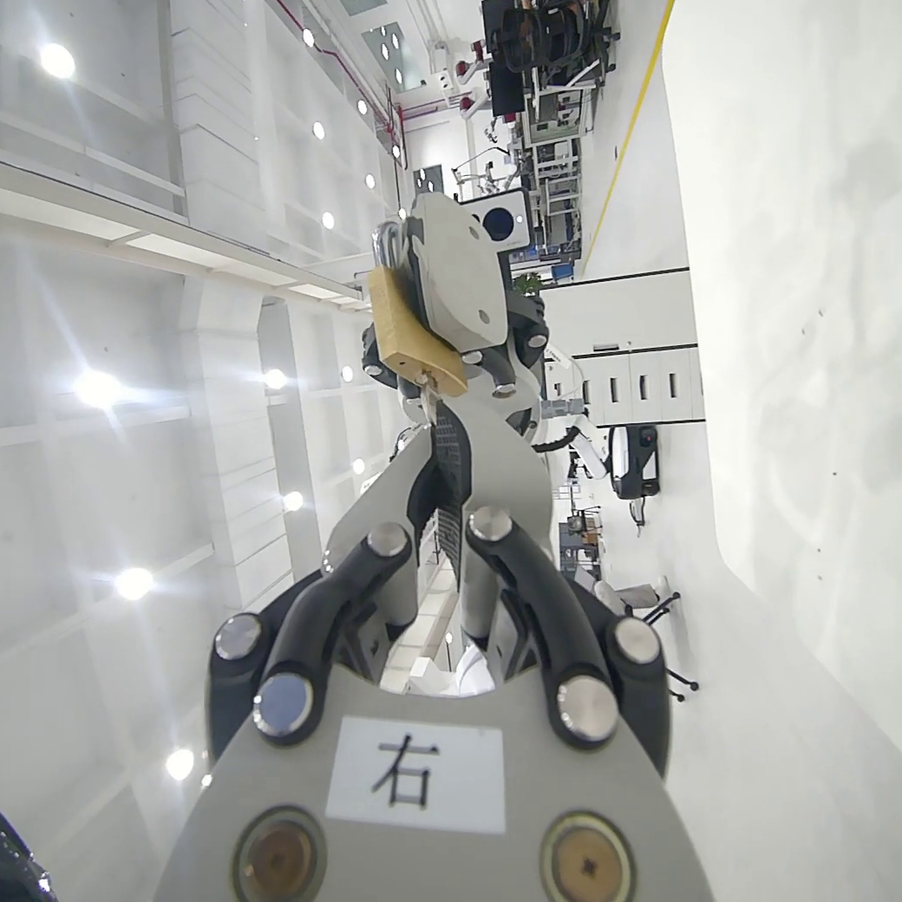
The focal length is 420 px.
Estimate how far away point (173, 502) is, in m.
3.343
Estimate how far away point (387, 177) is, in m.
6.307
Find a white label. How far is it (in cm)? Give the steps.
Position in the image: (397, 773)
Endpoints: (334, 768), (504, 782)
Span in the image = √((504 − 334)² + (782 − 768)²) = 171 px
True span ≈ 2.1 cm
Depth = focal length × true span ÷ span in the image = 420 × 2.1 ÷ 171 = 5.2 cm
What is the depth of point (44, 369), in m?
2.601
